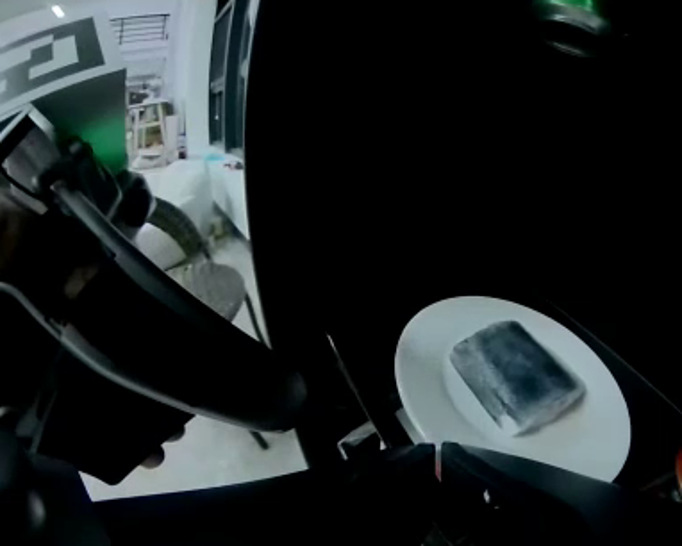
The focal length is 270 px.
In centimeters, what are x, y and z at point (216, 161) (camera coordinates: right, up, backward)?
(-105.9, 92.1, -229.8)

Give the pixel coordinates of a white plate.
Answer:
(566, 423)

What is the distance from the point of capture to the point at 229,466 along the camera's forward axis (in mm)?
669

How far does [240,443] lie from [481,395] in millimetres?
837

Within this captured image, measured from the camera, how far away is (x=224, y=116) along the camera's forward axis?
269.2 cm

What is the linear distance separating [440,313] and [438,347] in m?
0.028

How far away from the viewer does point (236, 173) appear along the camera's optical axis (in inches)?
76.64

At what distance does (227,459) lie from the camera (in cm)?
68.8

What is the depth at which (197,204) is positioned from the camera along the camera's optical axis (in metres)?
1.630

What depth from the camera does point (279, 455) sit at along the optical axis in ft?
2.276

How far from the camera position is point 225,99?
2.593 m

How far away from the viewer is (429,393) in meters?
0.123

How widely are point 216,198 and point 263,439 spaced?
1.795m

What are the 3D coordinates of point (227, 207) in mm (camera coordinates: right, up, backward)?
(-799, 455, -1971)
